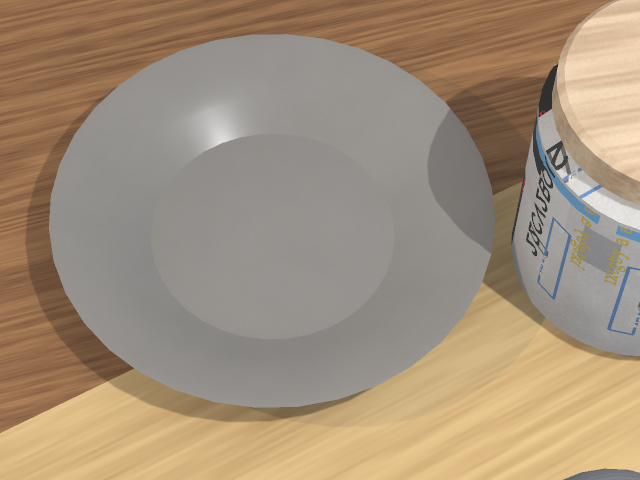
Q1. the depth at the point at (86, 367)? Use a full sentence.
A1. From the viewpoint of this photo, the point at (86, 367) is 55 cm away.

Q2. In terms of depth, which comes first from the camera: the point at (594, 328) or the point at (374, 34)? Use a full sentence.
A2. Comparing the point at (594, 328) and the point at (374, 34), the smaller distance from the camera belongs to the point at (594, 328).

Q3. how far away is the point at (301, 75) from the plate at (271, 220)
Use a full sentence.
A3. The actual distance between the plate at (271, 220) and the point at (301, 75) is close to 6 cm.

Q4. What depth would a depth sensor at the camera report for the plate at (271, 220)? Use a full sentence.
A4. The photo places the plate at (271, 220) at a depth of 58 cm.

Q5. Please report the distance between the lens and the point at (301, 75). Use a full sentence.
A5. Seen from the camera, the point at (301, 75) lies at a depth of 60 cm.

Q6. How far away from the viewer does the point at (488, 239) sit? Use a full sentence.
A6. The distance from the camera to the point at (488, 239) is 56 cm.

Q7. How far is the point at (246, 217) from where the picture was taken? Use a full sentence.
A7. The distance between the lens and the point at (246, 217) is 58 cm.

